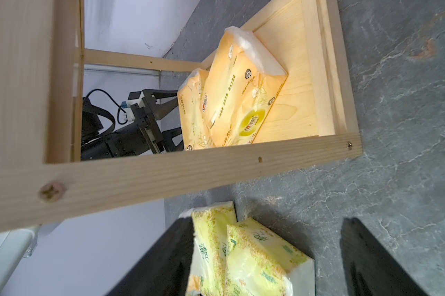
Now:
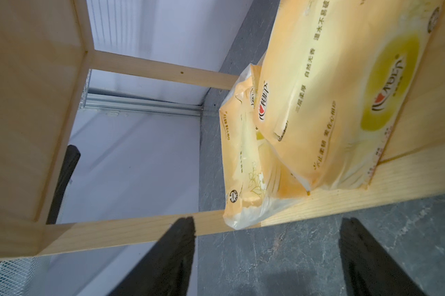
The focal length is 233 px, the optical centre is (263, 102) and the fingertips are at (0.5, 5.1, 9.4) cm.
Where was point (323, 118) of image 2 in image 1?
[227, 127]
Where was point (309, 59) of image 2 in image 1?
[225, 97]
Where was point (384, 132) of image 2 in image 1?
[251, 135]
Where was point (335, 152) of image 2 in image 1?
[230, 142]
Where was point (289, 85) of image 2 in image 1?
[217, 103]
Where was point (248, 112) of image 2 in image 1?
[197, 99]
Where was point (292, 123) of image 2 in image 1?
[216, 122]
